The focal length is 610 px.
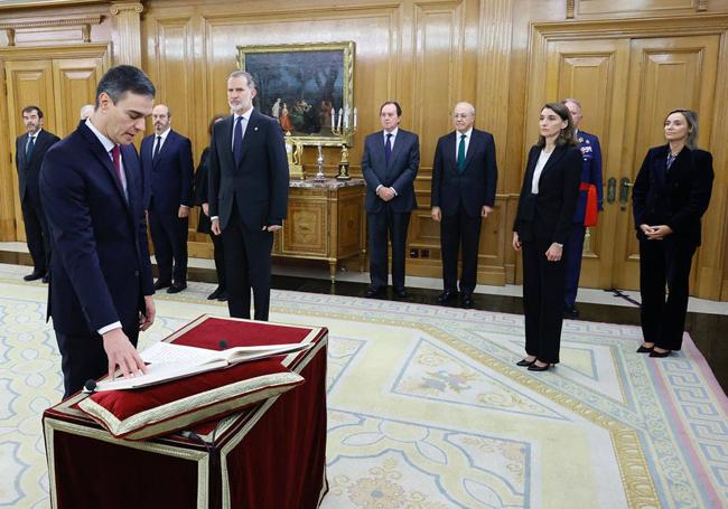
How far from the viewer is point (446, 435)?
2.95m

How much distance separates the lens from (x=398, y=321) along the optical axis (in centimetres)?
478

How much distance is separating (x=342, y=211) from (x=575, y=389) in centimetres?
323

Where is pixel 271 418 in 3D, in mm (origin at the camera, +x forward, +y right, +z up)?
(1707, -260, -464)

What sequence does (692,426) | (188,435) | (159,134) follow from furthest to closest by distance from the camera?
(159,134) → (692,426) → (188,435)

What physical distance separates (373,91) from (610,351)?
3.66m

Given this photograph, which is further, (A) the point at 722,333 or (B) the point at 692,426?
(A) the point at 722,333

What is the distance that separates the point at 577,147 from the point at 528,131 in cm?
258

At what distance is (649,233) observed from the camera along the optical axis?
12.8 ft

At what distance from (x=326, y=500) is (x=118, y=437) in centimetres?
120

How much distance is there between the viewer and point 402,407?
10.7ft

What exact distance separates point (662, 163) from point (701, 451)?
1.89 metres

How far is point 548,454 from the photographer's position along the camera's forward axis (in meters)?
2.78

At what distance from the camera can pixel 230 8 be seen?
6.74 metres

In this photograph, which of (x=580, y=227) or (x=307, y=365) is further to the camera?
(x=580, y=227)

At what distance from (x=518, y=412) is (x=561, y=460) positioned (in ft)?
1.64

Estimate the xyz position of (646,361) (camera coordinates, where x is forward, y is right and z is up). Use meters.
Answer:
(3.98, 1.86, -0.71)

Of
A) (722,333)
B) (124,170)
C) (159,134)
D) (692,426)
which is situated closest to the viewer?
(124,170)

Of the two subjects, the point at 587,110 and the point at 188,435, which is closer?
the point at 188,435

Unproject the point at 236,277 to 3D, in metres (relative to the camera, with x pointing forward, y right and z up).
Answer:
(4.01, -0.84, -0.16)

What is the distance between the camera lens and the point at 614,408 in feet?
10.7

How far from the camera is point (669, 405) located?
334cm

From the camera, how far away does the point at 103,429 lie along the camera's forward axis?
1.51 m
